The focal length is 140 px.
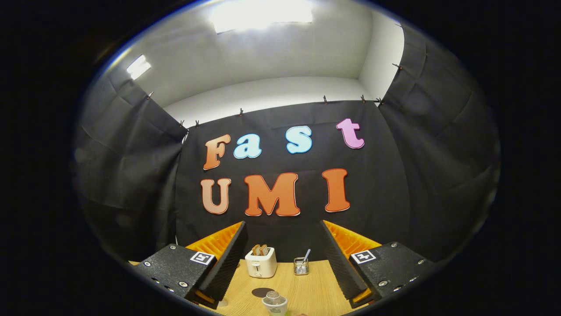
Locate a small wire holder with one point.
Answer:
(301, 267)

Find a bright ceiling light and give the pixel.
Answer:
(261,14)

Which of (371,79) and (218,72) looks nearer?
(371,79)

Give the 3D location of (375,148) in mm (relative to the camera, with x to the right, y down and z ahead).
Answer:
(644, -122, 863)

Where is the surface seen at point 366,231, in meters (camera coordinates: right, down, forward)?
(0.489, 0.460, 0.663)

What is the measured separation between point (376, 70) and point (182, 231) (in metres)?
3.129

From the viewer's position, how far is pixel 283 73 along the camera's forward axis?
193.9 cm

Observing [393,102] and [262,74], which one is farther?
[262,74]

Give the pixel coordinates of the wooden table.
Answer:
(313, 288)

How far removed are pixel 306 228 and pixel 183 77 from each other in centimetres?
305.8

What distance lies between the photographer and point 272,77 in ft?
6.639

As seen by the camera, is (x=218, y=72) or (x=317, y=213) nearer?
(x=317, y=213)

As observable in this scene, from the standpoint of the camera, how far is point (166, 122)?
1079mm

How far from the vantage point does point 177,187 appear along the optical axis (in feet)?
3.443

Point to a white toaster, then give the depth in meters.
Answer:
(260,262), 0.481 meters

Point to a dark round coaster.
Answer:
(261, 292)

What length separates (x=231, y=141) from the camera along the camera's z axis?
3.711 ft

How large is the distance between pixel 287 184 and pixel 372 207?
1.822 feet

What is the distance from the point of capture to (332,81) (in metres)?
1.863

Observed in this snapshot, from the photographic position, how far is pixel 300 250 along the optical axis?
2.243 feet

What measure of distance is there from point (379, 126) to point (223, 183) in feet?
4.264

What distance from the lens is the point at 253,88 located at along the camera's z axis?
1922 millimetres
